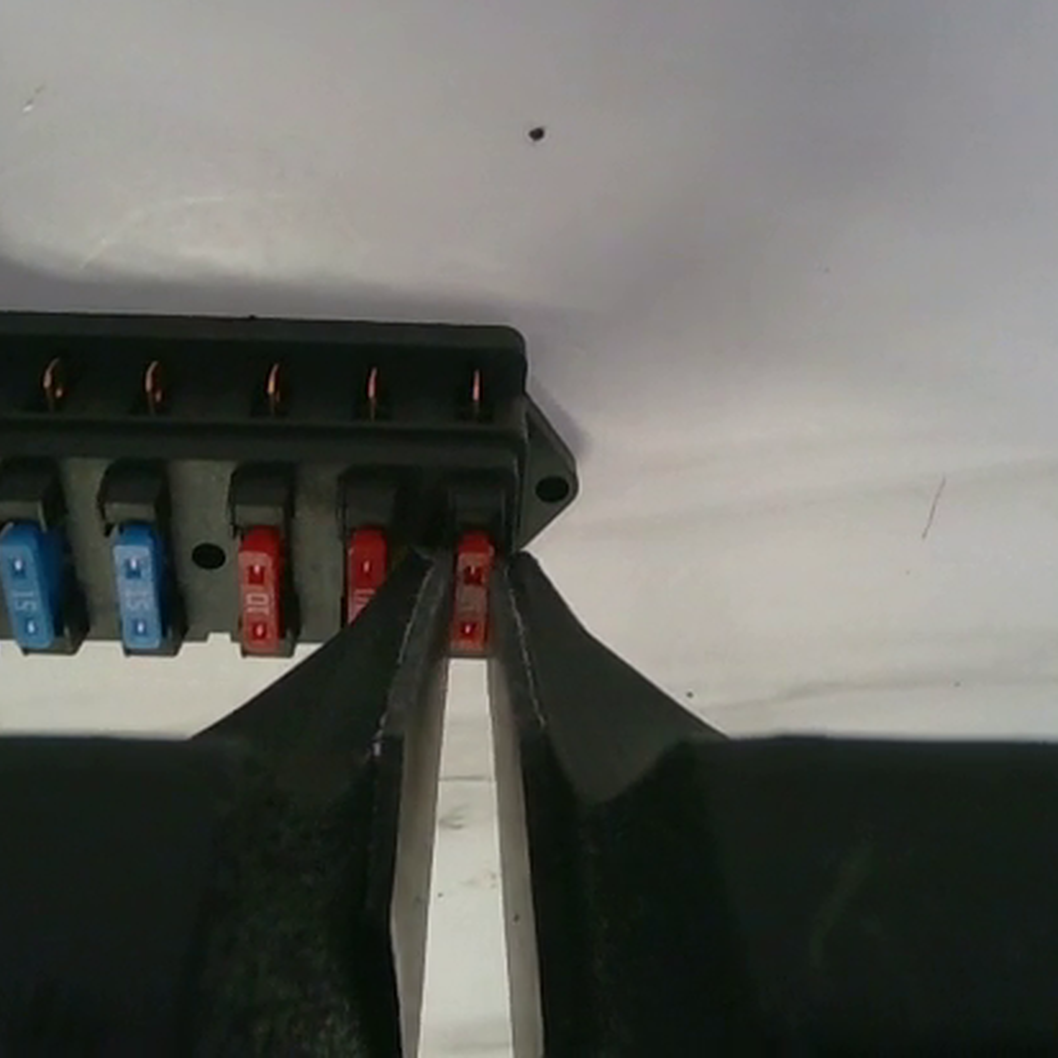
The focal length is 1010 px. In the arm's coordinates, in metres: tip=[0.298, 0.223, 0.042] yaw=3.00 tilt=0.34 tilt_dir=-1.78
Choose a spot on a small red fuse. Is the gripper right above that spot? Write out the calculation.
Small red fuse: pixel (260, 544)
Where the gripper would land: (450, 465)
Error right in the picture ≈ -0.026 m
Error up in the picture ≈ 0.008 m (measured parallel to the ground, though from here the point appears below the landing spot)
Picture right, in the arm's axes = (cos(yaw), sin(yaw)) = (cos(3.00), sin(3.00)) = (-0.990, 0.141)
Picture up, in the arm's axes = (-sin(yaw), cos(yaw)) = (-0.141, -0.990)
Move = error right × picture right + error up × picture up = -0.026 × (-0.990, 0.141) + 0.008 × (-0.141, -0.990) = (0.025, -0.012) m
Target = tip + move = (0.298, 0.223) + (0.025, -0.012) = (0.323, 0.211) m
Length of the move = √(0.025² + (-0.012)²) = 0.028 m
Lined up (within 0.02 m)? 0.028 ≥ 0.02, so no
